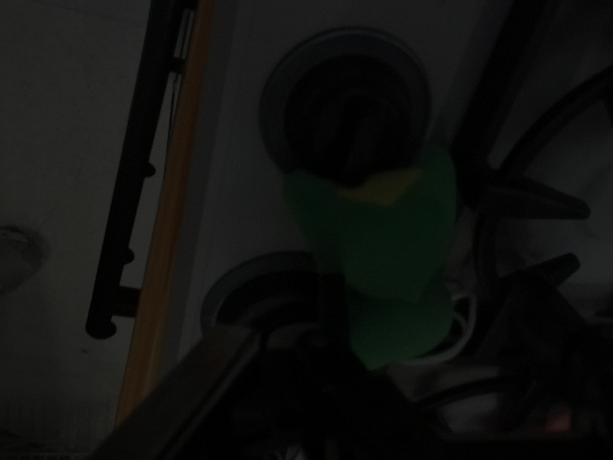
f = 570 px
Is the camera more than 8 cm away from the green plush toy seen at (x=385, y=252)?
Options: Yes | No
Yes
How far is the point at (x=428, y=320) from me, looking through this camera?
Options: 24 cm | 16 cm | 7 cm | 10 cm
16 cm
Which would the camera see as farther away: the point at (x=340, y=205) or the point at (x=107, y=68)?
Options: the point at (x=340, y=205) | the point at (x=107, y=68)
the point at (x=107, y=68)
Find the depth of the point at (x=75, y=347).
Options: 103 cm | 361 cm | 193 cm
103 cm
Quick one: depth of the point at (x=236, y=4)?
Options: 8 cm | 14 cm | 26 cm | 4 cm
14 cm
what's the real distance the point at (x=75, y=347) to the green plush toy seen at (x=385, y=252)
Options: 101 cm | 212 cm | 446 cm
101 cm
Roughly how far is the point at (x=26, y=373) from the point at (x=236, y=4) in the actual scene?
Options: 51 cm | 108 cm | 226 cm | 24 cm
108 cm
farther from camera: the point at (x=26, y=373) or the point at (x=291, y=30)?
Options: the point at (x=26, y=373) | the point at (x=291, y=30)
the point at (x=26, y=373)
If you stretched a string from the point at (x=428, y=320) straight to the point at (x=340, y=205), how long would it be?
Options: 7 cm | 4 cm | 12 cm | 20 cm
4 cm
